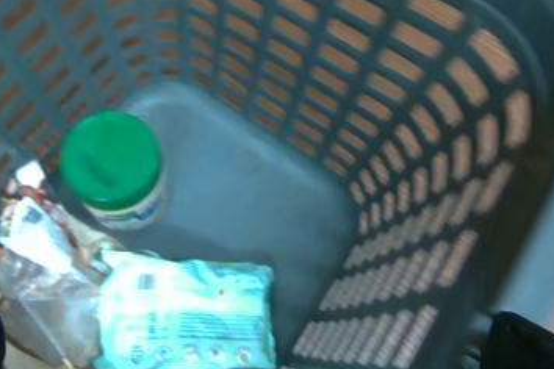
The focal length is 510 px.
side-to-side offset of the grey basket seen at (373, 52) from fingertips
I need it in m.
Best guess: 0.077 meters to the right.
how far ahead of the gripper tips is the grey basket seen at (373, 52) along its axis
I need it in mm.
216 millimeters or so.
